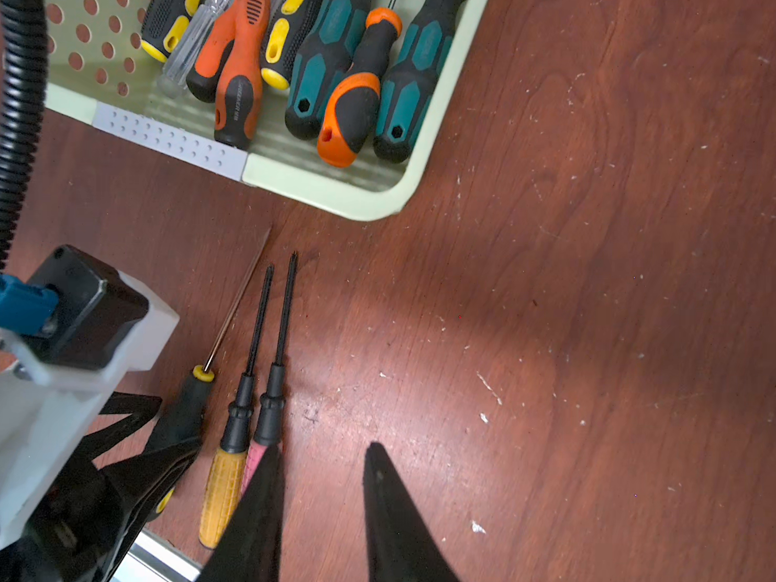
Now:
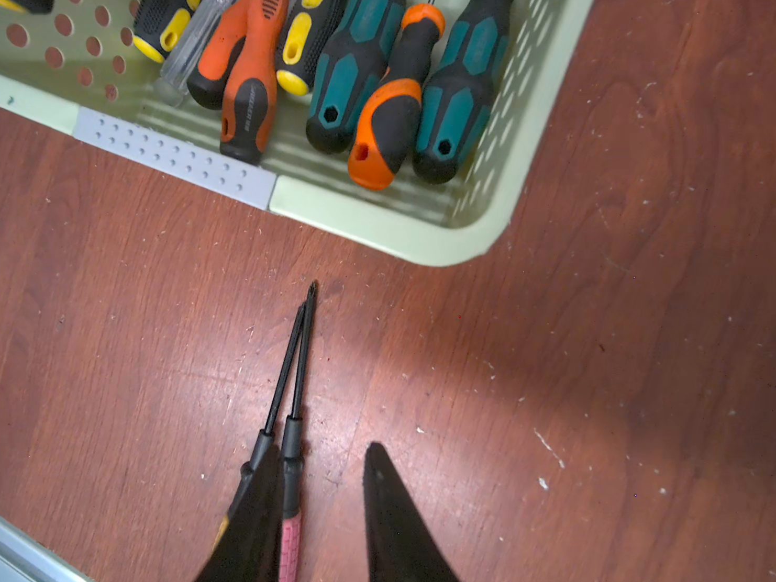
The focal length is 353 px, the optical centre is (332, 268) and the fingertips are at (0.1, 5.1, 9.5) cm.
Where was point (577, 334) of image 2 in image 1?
[514, 291]
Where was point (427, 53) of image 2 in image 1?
[386, 50]
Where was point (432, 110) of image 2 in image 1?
[387, 100]
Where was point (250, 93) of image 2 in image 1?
[238, 88]
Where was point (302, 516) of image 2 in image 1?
[284, 447]
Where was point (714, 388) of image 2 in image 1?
[627, 335]
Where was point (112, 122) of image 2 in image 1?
[122, 113]
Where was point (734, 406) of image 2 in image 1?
[643, 350]
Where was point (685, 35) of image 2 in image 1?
[610, 31]
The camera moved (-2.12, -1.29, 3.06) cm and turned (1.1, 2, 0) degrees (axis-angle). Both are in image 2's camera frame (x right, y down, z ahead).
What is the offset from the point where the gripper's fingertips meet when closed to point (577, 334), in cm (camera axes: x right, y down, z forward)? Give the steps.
In image 1: (514, 291)
Lens distortion: small
With the camera's turn undone = (514, 291) rotated by (-1.1, -2, 0) degrees = (499, 297)
Parallax in x = 499 - 577 = -78 px
Pixels from centre = 499 - 332 = 167 px
Depth = (focal length × move right - pixels from centre × move ahead) / parallax = (353 × (-2.12) - 167 × 3.06) / (-78) = (-748.36 - 511.02) / (-78) = -1259.38 / (-78) = 16.1 cm
Right of the camera = (x - centre x) × depth / focal length = (577 - 332) × 16.1 / 353 = 11.2 cm
Down from the camera = (y - centre y) × depth / focal length = (334 - 268) × 16.1 / 353 = 3.0 cm
From the fingertips = (right, down, depth) - fingertips = (11.2, 3.0, 16.1) - (0.1, 5.1, 9.5) = (11.1, -2.1, 6.6) cm
Between the fingers? no
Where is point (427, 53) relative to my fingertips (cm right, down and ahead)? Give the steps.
In image 1: (386, 50)
Lens distortion: small
With the camera's turn undone = (386, 50) rotated by (-1.1, -2, 0) degrees = (373, 60)
Parallax in x = 373 - 427 = -54 px
Pixels from centre = 373 - 332 = 41 px
Depth = (focal length × move right - pixels from centre × move ahead) / parallax = (353 × (-2.12) - 41 × 3.06) / (-54) = (-748.36 - 125.46) / (-54) = -873.82 / (-54) = 16.2 cm
Right of the camera ≈ 4.4 cm
Down from the camera ≈ -9.2 cm
From the fingertips = (right, down, depth) - fingertips = (4.4, -9.2, 16.2) - (0.1, 5.1, 9.5) = (4.3, -14.3, 6.7) cm
Between the fingers? no
